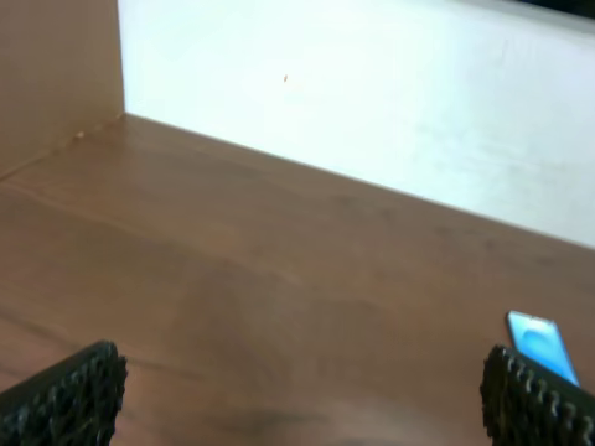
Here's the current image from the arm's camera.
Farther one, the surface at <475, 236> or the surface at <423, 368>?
That would be the surface at <475, 236>.

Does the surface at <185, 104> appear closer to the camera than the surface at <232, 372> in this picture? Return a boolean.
false

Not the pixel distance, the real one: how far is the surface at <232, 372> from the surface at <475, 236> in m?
I'd say 0.537 metres.

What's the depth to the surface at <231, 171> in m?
0.788 metres or so.

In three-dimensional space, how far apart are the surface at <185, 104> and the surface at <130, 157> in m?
roughly 0.170 metres

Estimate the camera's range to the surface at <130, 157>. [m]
The depth is 0.764 metres.

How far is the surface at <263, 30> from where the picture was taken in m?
Close to 0.728 metres.

